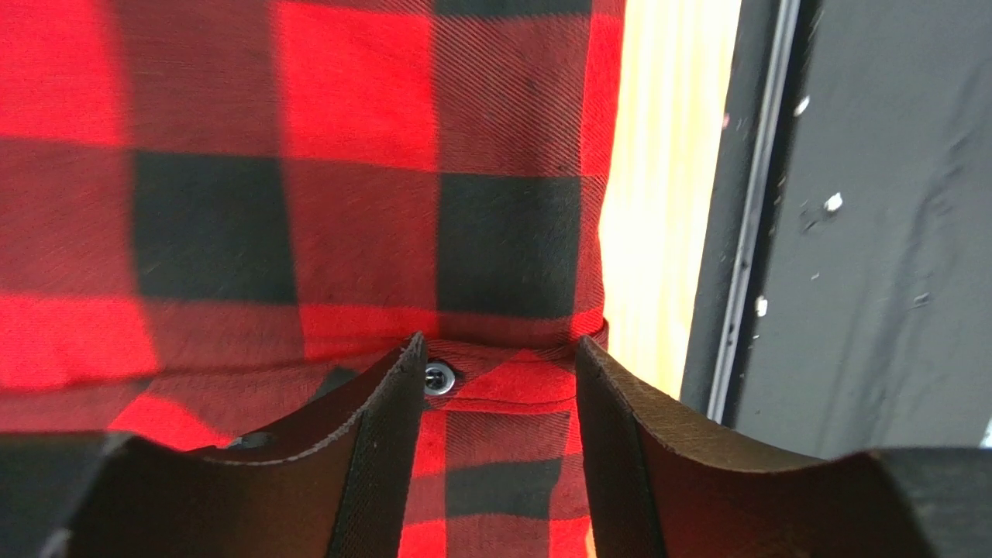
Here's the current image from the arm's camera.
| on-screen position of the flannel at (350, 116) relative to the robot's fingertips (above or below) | above |
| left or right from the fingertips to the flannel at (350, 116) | left |
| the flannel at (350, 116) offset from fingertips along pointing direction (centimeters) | 4.2 |
